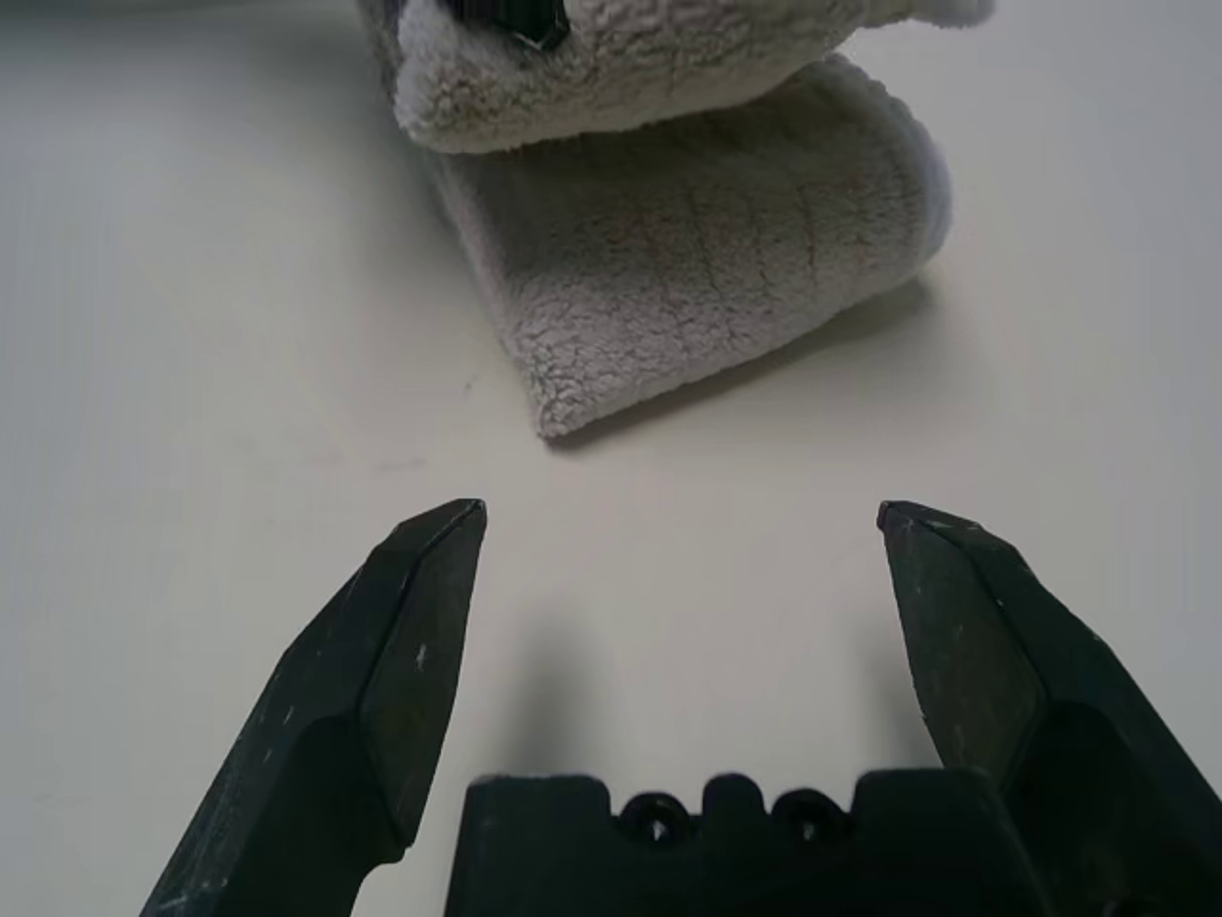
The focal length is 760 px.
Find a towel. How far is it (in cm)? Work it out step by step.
Position in the image: (655, 256)
Edge pixels: (487, 299), (917, 123)
Apparent span = sqrt((917 - 487)^2 + (299 - 123)^2) = 465 px
Actual span: about 12.0 cm
Distance = focal length * actual span / apparent span = 760 * 12.0 / 465 = 19.6 cm
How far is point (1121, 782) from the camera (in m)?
0.068
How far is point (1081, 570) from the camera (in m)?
0.185
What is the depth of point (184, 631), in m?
0.157
